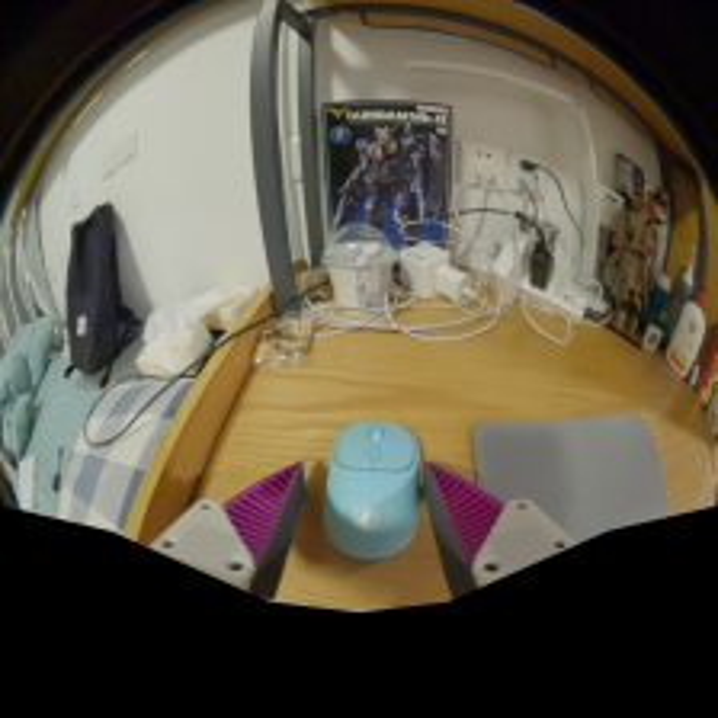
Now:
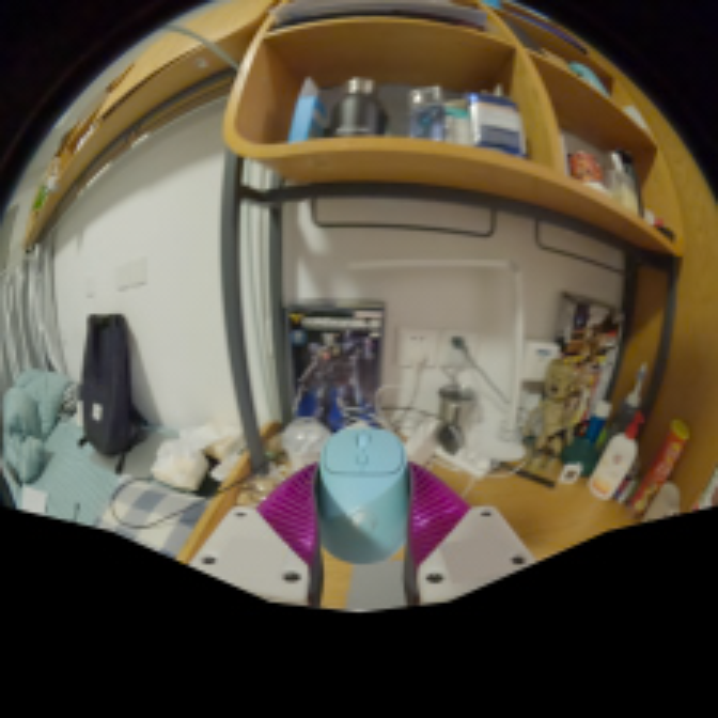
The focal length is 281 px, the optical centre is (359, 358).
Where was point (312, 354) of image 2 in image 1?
[360, 152]
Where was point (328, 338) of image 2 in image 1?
[382, 133]
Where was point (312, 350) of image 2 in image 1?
[360, 149]
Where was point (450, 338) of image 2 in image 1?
[519, 160]
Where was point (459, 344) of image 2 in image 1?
[530, 169]
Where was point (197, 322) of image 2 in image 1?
[196, 168]
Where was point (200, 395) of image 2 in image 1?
[200, 261]
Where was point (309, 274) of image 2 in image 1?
[346, 85]
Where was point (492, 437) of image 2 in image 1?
[569, 284]
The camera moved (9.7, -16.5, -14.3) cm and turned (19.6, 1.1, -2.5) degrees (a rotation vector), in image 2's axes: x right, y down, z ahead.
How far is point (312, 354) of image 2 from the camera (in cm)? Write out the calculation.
Same point in image 1: (360, 152)
Lens distortion: too large to triangulate
Estimated depth ≈ 55.7 cm
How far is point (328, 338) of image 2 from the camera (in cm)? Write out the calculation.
Same point in image 1: (382, 133)
Lens distortion: too large to triangulate
Estimated depth ≈ 54.2 cm
